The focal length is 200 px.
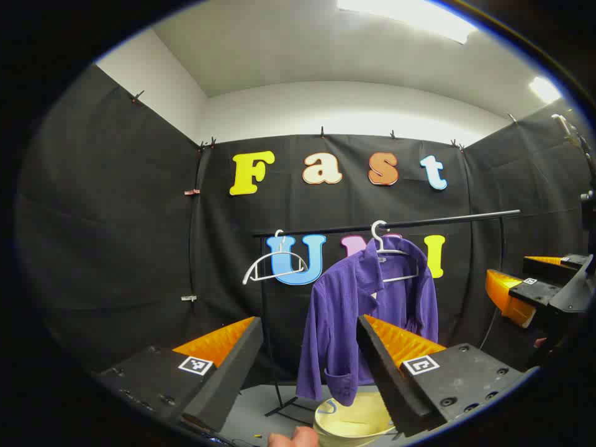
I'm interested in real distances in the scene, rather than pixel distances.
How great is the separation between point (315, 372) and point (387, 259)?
46.4cm

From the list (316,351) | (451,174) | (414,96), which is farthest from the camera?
(414,96)

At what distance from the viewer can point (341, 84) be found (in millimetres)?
1564

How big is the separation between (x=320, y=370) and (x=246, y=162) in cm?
127.4

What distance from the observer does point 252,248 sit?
1.118m

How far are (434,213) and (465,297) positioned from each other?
0.743 metres

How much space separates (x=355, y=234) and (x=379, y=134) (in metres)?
0.869

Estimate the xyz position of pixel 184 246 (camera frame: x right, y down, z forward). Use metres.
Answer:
(-0.677, 0.149, 1.042)

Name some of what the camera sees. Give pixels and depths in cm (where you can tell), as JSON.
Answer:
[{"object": "purple ribbed shirt", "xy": [362, 310], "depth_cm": 49.4}, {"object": "black rail", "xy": [409, 223]}, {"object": "empty white hanger", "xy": [275, 264]}, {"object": "pale yellow hamper", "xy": [353, 419]}]

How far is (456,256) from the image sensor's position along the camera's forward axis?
98.9cm

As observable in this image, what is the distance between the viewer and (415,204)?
107.6cm

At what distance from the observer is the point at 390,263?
544 mm

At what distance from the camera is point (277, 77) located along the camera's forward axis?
1555 mm

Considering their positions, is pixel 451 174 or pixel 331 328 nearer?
pixel 331 328

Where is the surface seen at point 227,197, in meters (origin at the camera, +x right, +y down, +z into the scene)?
(-0.434, -0.180, 1.159)

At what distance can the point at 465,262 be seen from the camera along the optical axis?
38.39 inches

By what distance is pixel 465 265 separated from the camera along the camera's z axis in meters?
0.972

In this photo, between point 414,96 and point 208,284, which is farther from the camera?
point 414,96
